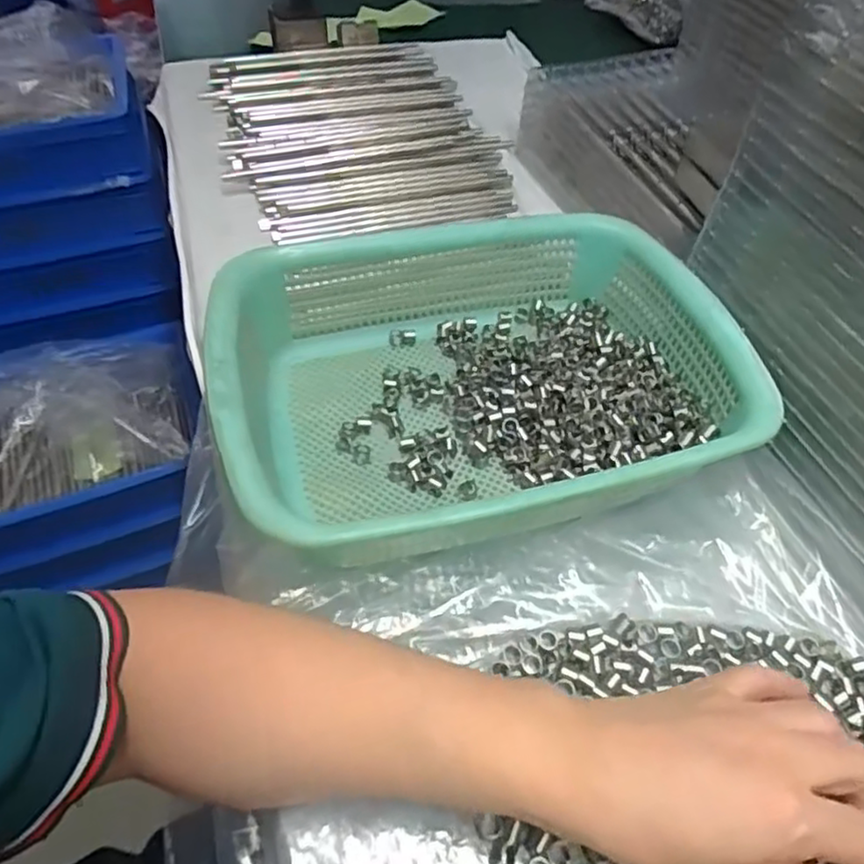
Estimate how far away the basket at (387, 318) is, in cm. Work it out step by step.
Opposite edges: (211, 434), (763, 361)
True size ≈ 33.9 cm
Size in pixels = √((763 - 211)² + (434 - 361)²) = 557 px
Focal length ≈ 680 px
Distance from the camera = focal length · true size / size in pixels = 680 · 33.9 / 557 = 41.4 cm
